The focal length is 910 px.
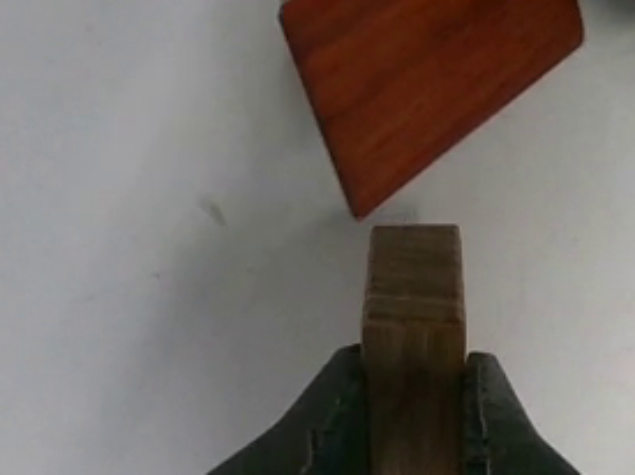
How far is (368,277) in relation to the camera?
0.139 m

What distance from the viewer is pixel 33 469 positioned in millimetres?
192

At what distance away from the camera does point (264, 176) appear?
162mm

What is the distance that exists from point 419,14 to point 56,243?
0.268 ft

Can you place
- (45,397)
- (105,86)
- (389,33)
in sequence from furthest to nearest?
1. (45,397)
2. (105,86)
3. (389,33)

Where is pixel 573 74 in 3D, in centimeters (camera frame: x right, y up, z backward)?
(4.4, 2.8, -15.2)

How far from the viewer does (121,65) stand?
0.153 m

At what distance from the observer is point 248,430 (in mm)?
187

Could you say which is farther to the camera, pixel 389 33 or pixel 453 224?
pixel 453 224

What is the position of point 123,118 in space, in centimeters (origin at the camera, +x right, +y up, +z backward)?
(-3.2, 2.0, -15.7)

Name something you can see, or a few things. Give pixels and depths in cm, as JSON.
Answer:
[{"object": "thin tan wooden block", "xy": [414, 314], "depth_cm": 12.8}, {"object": "reddish-brown wedge", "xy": [437, 33], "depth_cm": 12.4}]

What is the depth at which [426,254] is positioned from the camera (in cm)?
14.3

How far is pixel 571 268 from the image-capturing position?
0.554 ft

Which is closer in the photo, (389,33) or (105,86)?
(389,33)

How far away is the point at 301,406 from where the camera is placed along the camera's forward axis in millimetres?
115

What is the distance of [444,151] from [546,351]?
67 millimetres

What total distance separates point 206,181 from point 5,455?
7.4 centimetres

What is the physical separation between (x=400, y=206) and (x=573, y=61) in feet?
0.130
